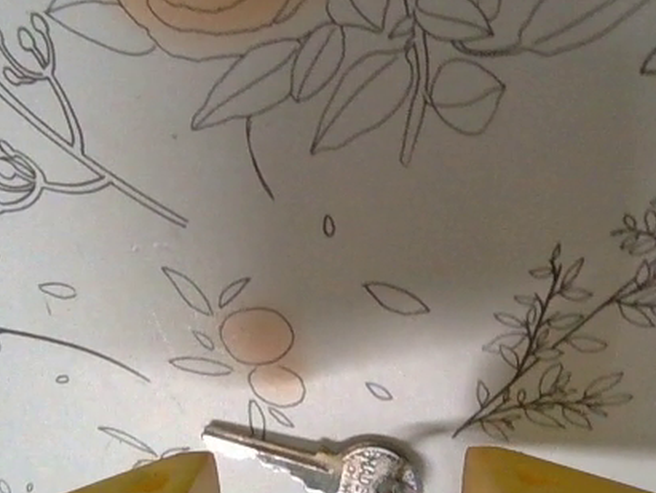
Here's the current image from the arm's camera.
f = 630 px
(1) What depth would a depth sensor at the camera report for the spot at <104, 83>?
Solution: Roughly 0.088 m.
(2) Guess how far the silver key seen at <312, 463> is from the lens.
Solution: Somewhere near 0.111 m.
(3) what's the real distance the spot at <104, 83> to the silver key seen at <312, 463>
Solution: roughly 0.072 m
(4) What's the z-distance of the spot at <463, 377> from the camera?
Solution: It's 0.096 m away.
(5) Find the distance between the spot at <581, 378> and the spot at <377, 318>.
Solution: Around 0.032 m, point to point.
